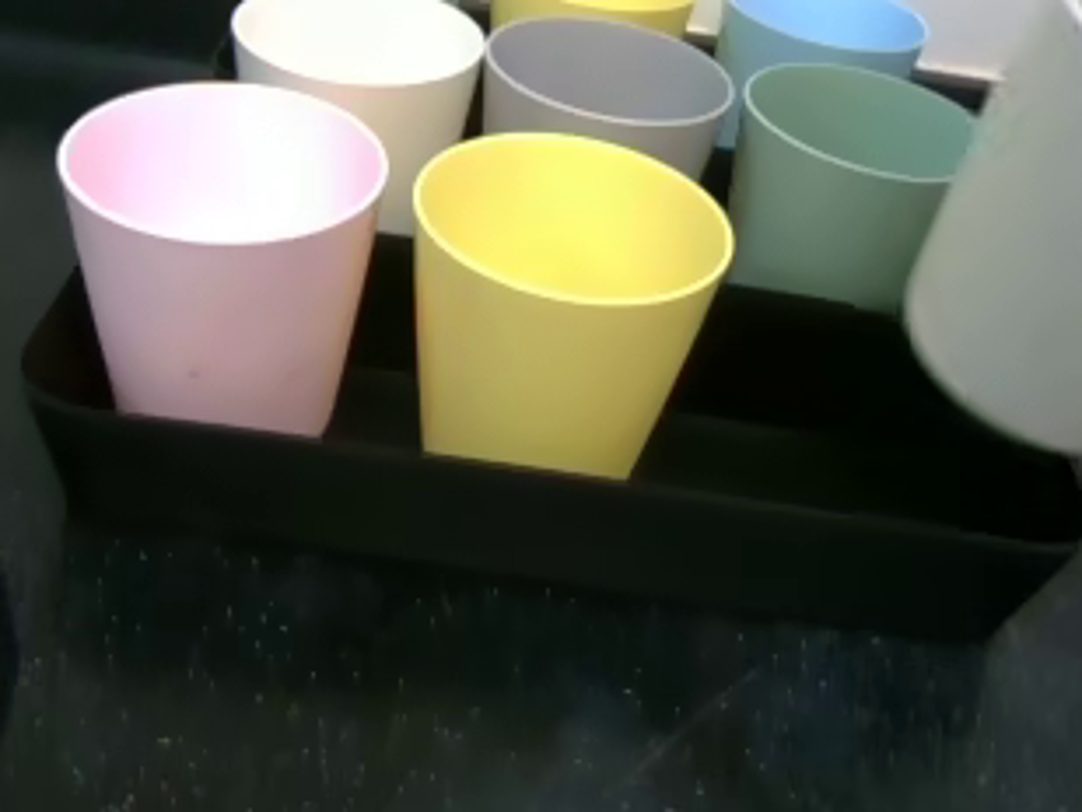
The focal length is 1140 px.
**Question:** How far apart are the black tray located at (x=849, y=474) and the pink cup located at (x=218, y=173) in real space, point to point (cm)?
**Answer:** 20.1 cm

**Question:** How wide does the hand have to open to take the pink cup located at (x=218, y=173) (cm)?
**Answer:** 6.4 cm

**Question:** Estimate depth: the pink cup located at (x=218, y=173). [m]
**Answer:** 0.300 m

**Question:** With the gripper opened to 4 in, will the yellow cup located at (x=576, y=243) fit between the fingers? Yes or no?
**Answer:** Yes

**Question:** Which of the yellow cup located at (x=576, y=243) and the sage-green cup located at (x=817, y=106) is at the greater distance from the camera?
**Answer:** The sage-green cup

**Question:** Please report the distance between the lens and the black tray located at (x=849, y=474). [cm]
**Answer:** 33.7 cm

